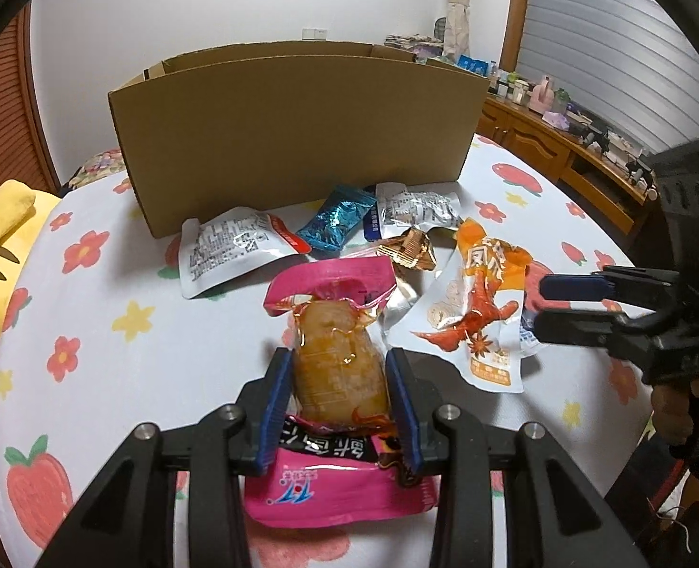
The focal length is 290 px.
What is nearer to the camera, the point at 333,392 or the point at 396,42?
the point at 333,392

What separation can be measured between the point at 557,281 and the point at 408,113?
0.567 ft

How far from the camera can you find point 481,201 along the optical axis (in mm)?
277

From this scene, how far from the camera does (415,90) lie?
188 millimetres

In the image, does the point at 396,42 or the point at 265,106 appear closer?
the point at 265,106

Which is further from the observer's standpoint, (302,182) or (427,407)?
(302,182)

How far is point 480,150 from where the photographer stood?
15.09 inches

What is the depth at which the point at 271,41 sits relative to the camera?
136.2cm

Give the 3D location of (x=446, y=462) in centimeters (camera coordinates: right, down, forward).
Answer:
(2.6, 4.7, 6.4)

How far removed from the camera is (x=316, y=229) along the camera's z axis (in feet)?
0.662

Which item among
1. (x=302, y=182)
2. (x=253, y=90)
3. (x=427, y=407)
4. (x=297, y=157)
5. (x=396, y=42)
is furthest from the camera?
(x=396, y=42)

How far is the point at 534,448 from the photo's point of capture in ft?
0.191

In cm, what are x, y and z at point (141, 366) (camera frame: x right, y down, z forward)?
(-11.7, 4.7, 13.0)

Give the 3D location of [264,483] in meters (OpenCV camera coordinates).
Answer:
(-0.027, 0.065, 0.076)

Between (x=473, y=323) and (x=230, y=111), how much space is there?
190 millimetres

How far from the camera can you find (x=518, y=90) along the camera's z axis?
1201 mm

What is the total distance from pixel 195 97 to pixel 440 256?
0.201 meters

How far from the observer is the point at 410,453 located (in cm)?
7.0

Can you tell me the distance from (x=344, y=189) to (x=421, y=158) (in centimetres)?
9.0

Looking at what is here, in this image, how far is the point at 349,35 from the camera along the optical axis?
151.8 centimetres

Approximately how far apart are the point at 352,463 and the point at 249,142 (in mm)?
192

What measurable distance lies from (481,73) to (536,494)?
2.140m

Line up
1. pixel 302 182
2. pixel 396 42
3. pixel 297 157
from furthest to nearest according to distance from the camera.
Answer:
pixel 396 42, pixel 302 182, pixel 297 157
